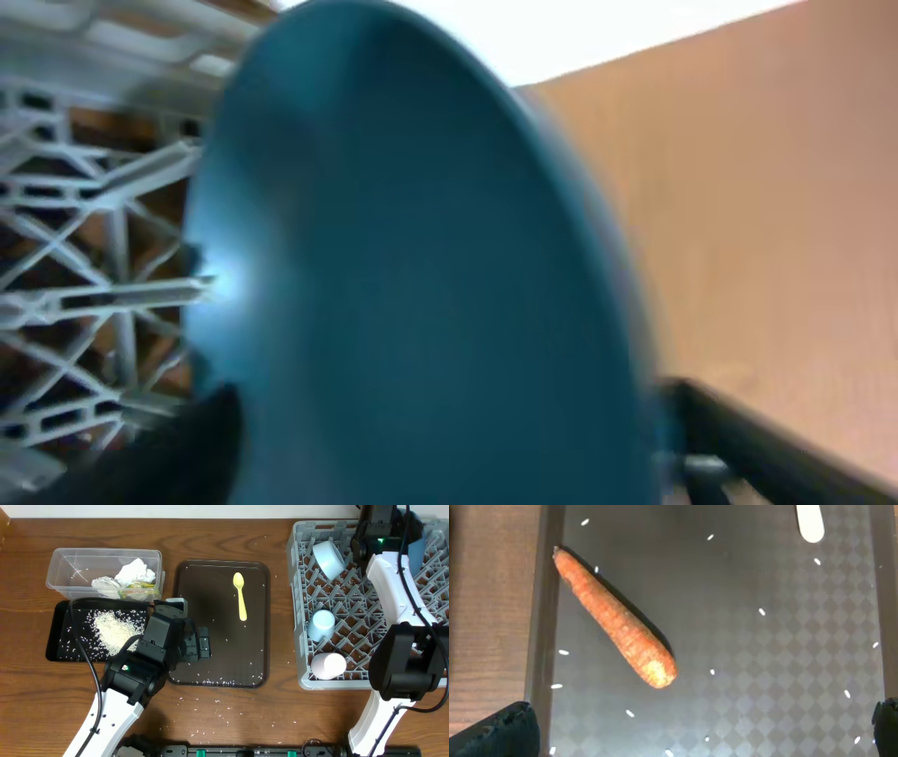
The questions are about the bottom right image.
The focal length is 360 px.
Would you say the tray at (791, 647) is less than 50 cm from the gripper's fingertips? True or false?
true

